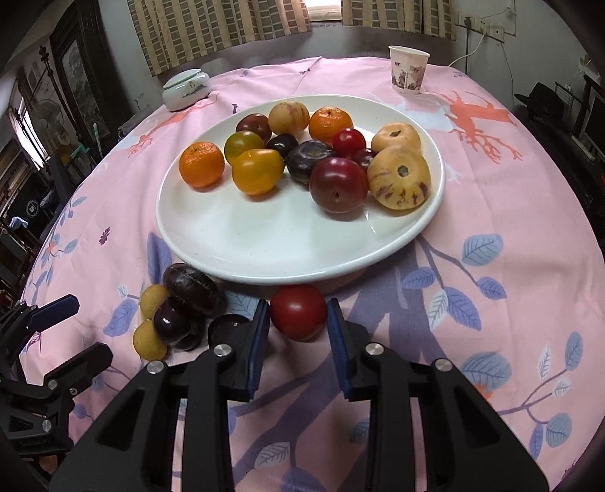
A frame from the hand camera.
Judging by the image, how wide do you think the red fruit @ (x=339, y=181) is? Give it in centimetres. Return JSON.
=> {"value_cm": 4.0}
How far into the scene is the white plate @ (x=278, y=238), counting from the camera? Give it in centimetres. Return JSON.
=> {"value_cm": 16.6}
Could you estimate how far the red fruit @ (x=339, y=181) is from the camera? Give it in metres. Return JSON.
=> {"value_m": 0.144}
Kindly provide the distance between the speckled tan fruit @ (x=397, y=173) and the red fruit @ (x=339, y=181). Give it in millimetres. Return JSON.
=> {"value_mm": 40}
